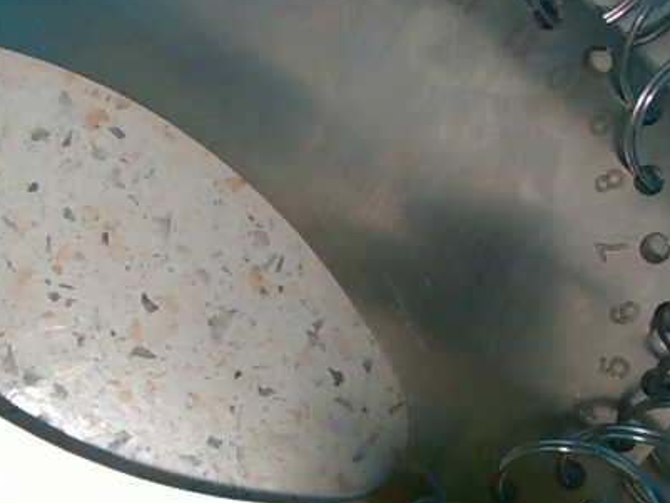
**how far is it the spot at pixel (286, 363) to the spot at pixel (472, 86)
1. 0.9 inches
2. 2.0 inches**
2.

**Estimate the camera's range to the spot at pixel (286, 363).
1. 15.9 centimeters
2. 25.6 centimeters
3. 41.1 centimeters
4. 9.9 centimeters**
4.

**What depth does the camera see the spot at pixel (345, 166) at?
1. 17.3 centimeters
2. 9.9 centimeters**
2.

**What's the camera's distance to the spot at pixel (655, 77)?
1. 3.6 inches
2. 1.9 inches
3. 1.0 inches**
1.

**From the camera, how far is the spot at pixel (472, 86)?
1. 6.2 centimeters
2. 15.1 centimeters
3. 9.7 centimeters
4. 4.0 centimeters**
3.

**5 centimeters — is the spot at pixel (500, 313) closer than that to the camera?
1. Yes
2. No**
2.

